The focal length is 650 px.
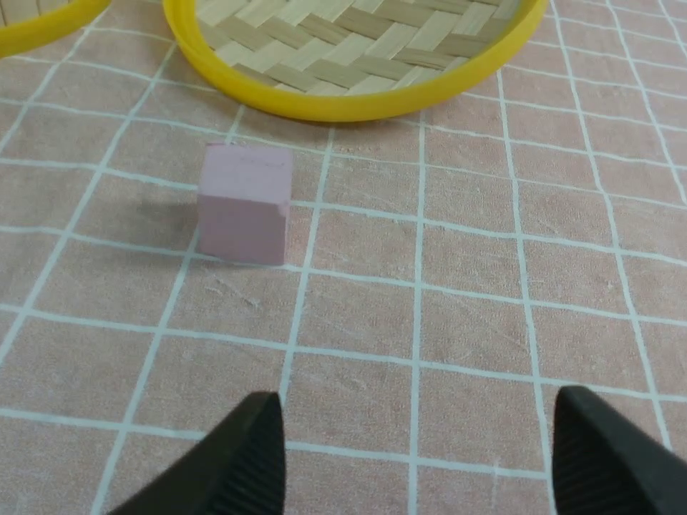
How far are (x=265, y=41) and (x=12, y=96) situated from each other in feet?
0.44

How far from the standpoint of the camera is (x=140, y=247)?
276mm

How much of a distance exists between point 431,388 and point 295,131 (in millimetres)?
162

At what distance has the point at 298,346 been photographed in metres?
0.25

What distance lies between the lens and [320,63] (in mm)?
365

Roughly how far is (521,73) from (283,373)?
26.6 centimetres

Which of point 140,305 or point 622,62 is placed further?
point 622,62

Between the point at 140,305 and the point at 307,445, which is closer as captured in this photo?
the point at 307,445

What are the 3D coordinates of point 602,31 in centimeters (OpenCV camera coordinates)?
(18.6, -16.2, 46.0)

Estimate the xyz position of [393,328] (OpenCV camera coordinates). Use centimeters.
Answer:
(2.0, 2.9, 25.9)

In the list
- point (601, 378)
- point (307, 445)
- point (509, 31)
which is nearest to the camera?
point (307, 445)

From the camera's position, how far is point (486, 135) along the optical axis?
357 millimetres

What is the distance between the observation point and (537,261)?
293mm

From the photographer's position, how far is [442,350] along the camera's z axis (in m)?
0.25

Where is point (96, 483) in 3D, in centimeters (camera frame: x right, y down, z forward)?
(-7.6, 7.0, 20.7)

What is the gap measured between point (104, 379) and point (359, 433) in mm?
91

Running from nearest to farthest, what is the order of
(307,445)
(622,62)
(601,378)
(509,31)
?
1. (307,445)
2. (601,378)
3. (509,31)
4. (622,62)

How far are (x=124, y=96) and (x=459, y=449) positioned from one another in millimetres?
245

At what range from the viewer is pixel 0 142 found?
0.31m

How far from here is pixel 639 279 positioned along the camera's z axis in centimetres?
29.2

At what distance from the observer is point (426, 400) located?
0.781 feet

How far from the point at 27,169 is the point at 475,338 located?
210mm

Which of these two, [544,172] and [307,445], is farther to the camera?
[544,172]
